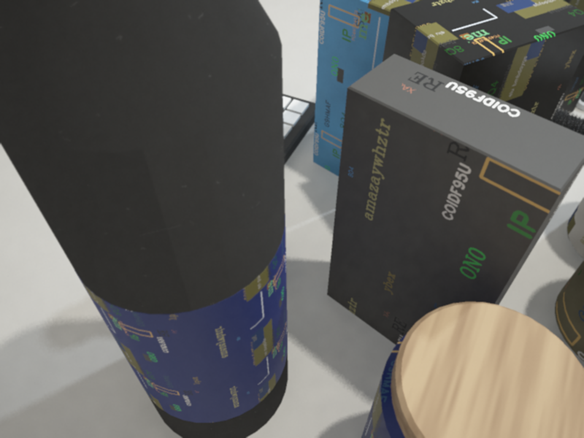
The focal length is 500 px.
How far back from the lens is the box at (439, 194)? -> Roughly 227 mm.
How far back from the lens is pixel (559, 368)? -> Roughly 195 mm.
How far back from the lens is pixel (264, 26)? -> Roughly 139 mm.
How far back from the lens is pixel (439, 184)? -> Roughly 223 mm.
